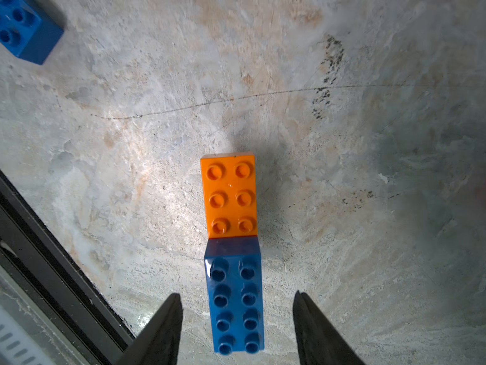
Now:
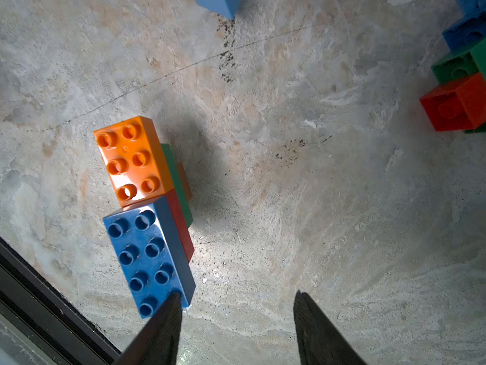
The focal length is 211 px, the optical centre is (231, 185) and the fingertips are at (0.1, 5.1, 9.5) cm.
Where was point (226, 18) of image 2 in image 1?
[334, 53]
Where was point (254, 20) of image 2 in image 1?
[361, 63]
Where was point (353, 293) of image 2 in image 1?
[374, 334]
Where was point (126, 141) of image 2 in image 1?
[235, 178]
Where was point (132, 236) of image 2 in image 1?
[232, 282]
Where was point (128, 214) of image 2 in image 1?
[231, 258]
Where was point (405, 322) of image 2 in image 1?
out of view
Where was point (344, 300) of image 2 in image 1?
[363, 339]
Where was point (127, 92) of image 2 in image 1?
[212, 101]
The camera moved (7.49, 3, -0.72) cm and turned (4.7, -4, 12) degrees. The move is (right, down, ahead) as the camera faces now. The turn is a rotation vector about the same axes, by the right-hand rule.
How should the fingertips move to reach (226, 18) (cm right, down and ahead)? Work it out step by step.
Same point in image 1: (334, 53)
Lens distortion: small
Corrected for the turn = (334, 53) rotated by (-4.7, 4, -12) degrees = (319, 53)
Disparity in x = 319 - 226 = 93 px
Pixels from centre = 319 - 231 = 88 px
Depth = (focal length * move right - pixels from centre * move ahead) / disparity = (211 * 7.49 - 88 * (-0.72)) / 93 = (1580.39 - (-63.36)) / 93 = 1643.75 / 93 = 17.7 cm
Right of the camera: about -0.4 cm
Down from the camera: about -13.1 cm
From the fingertips = (right, down, depth) - fingertips = (-0.4, -13.1, 17.7) - (0.1, 5.1, 9.5) = (-0.5, -18.2, 8.2) cm
If I closed now, would that point be between the fingertips? no
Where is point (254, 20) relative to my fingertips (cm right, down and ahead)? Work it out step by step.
Same point in image 1: (361, 63)
Lens distortion: small
Corrected for the turn = (361, 63) rotated by (-4.7, 4, -12) degrees = (348, 55)
Disparity in x = 348 - 254 = 94 px
Pixels from centre = 348 - 231 = 117 px
Depth = (focal length * move right - pixels from centre * move ahead) / disparity = (211 * 7.49 - 117 * (-0.72)) / 94 = (1580.39 - (-84.24)) / 94 = 1664.63 / 94 = 17.7 cm
Right of the camera: about 1.9 cm
Down from the camera: about -13.0 cm
From the fingertips = (right, down, depth) - fingertips = (1.9, -13.0, 17.7) - (0.1, 5.1, 9.5) = (1.8, -18.1, 8.2) cm
If I closed now, would that point be between the fingertips? no
